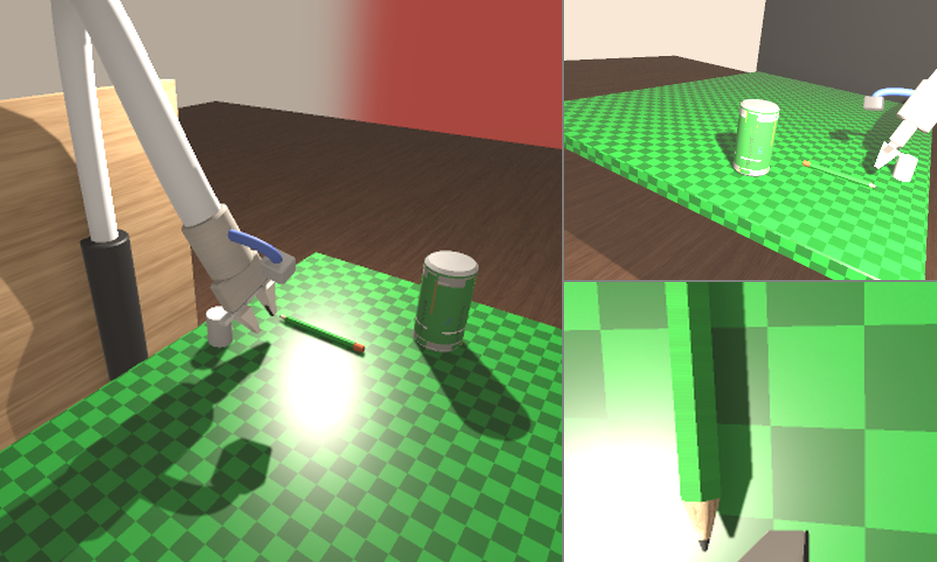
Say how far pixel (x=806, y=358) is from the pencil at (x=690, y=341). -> approximately 25 mm
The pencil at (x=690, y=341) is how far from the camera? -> approximately 127 mm
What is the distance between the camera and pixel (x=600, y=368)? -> approximately 150 mm
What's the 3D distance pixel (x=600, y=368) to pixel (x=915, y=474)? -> approximately 80 mm
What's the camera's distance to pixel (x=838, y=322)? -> approximately 122 mm
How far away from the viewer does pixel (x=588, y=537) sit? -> approximately 159 mm
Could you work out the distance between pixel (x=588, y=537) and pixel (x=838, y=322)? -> approximately 87 mm
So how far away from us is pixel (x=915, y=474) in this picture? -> approximately 120 mm
